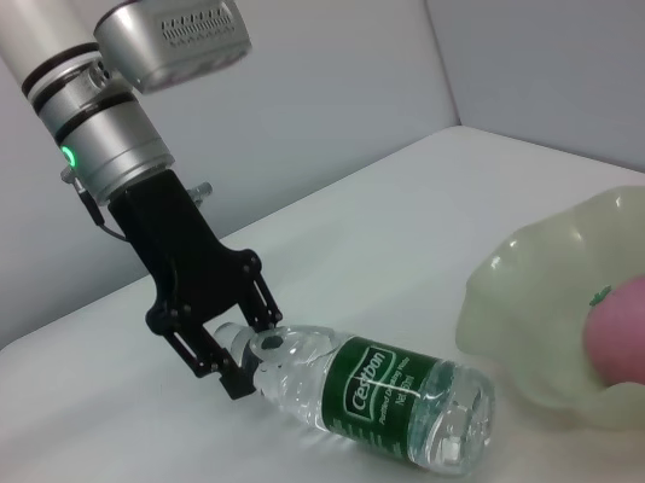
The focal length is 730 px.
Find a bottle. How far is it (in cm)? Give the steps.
Location: (424, 409)
Edges: (337, 434), (367, 339)
Size in pixels = √((367 - 337)² + (434 - 339)²) = 100 px
Physical size ≈ 5.7 cm
Depth = focal length · physical size / size in pixels = 730 · 5.7 / 100 = 41.6 cm
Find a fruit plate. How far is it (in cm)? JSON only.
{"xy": [532, 292], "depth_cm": 47.9}
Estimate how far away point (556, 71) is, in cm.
67.0
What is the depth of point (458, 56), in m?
0.816
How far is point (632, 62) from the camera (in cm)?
57.7
